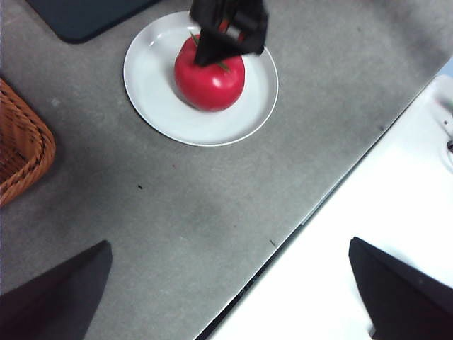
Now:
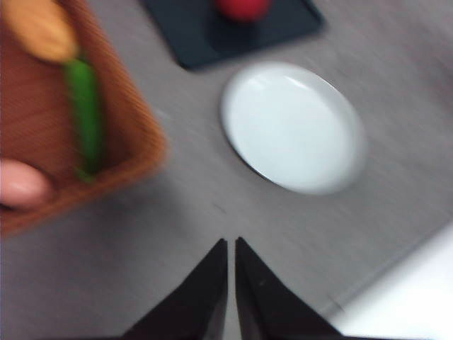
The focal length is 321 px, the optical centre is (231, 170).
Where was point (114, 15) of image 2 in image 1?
out of view
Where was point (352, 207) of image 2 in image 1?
[284, 151]
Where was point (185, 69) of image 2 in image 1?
[73, 43]
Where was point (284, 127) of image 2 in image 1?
hidden
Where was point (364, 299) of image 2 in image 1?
[309, 237]
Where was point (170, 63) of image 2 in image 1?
[54, 40]
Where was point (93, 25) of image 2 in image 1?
out of view
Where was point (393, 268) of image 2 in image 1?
[332, 200]
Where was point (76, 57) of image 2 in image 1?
out of view
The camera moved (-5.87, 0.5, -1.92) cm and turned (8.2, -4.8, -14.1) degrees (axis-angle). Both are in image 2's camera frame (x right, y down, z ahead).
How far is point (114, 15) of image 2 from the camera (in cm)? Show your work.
Match in image 1: out of view, so can't triangulate
Depth ≈ 46.3 cm
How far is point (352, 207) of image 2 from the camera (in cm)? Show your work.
Match in image 1: (284, 151)
Lens distortion: small
With the camera's turn undone = (284, 151) rotated by (-8.2, 4.8, 14.1) degrees = (310, 214)
Parallax in x = 310 - 352 = -42 px
Pixels from centre = 310 - 231 = 79 px
Depth = (focal length · move right - pixels from centre · move ahead) / parallax = (321 · (-5.87) - 79 · (-1.92)) / (-42) = (-1884.27 - (-151.68)) / (-42) = -1732.59 / (-42) = 41.3 cm
